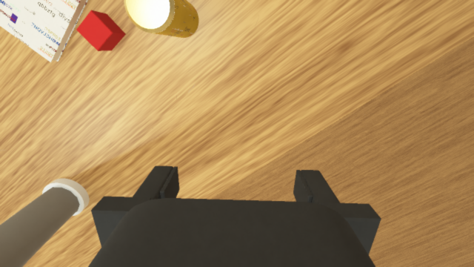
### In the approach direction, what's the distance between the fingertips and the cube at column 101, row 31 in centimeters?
22.4

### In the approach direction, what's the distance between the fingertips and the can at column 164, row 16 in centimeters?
12.6

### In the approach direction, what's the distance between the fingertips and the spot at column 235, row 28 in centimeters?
25.9

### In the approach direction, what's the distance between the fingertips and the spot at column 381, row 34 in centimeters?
25.4

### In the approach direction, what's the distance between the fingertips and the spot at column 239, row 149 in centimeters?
26.0

